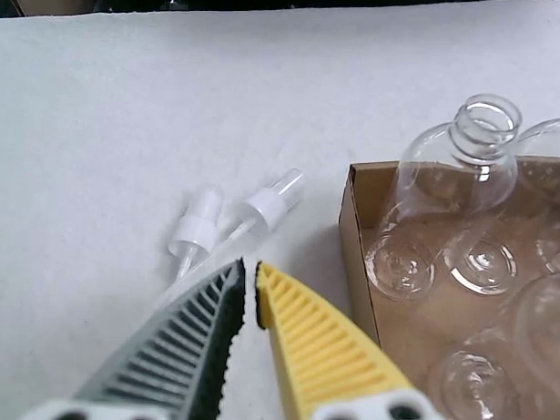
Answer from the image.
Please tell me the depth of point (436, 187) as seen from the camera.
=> 171 millimetres
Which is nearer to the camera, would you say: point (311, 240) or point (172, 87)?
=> point (311, 240)
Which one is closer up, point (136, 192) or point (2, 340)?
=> point (2, 340)
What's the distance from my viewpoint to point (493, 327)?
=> 210 millimetres
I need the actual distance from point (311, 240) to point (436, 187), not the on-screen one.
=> 90 millimetres
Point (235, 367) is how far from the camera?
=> 200 millimetres
